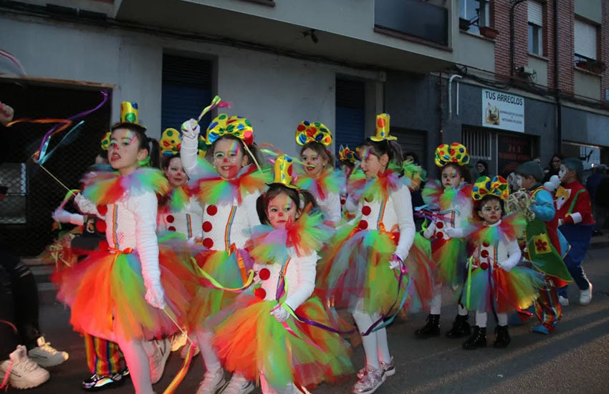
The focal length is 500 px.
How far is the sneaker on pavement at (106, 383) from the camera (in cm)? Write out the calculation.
Endpoints: (81, 383), (122, 382)
Real size: about 29.6 cm
Apparent size = sqrt((122 - 81)^2 + (383 - 382)^2) = 41 px
Depth = focal length * real size / apparent size = 500 * 29.6 / 41 = 361.0 cm
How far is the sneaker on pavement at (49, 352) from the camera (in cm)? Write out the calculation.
Endpoints: (37, 339), (67, 359)
Real size: about 30.3 cm
Apparent size = sqrt((67 - 37)^2 + (359 - 339)^2) = 36 px
Depth = focal length * real size / apparent size = 500 * 30.3 / 36 = 420.8 cm
